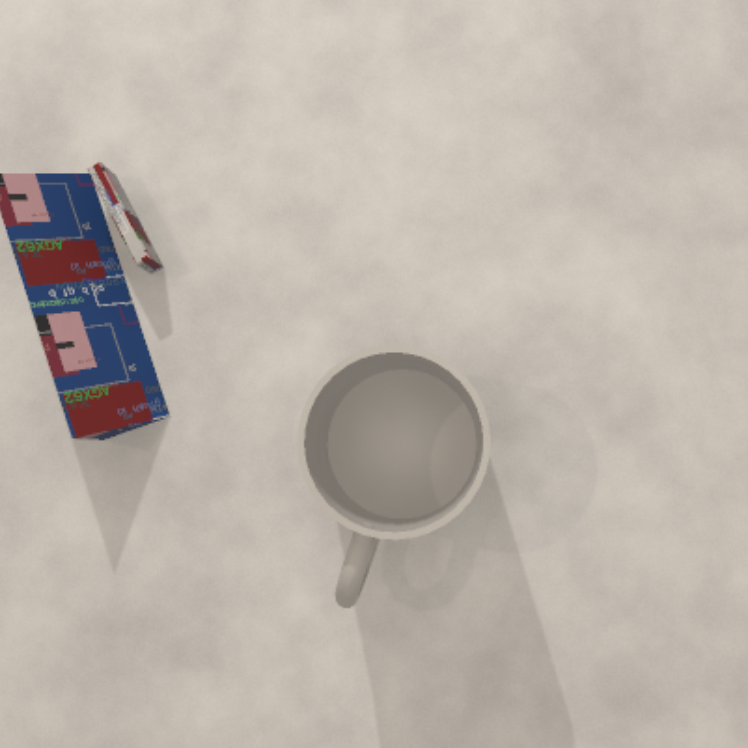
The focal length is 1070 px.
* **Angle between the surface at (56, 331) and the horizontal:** 53 deg
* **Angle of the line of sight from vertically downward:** 6 deg
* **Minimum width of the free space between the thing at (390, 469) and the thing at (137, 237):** 111 mm
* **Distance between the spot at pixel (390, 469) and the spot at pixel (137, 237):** 168 mm
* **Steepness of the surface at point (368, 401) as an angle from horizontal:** 0 deg
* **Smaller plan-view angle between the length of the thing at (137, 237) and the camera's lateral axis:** 62 deg
